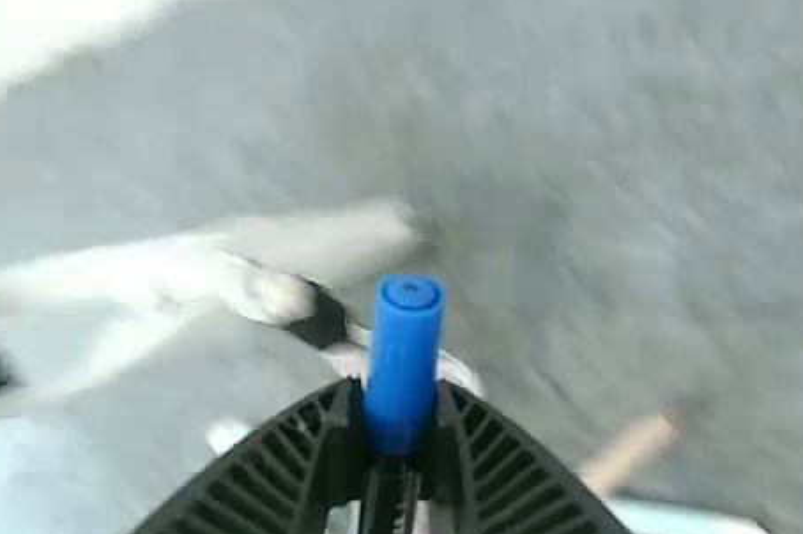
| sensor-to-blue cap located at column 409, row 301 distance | 118 mm |
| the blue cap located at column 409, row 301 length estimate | 28 mm |
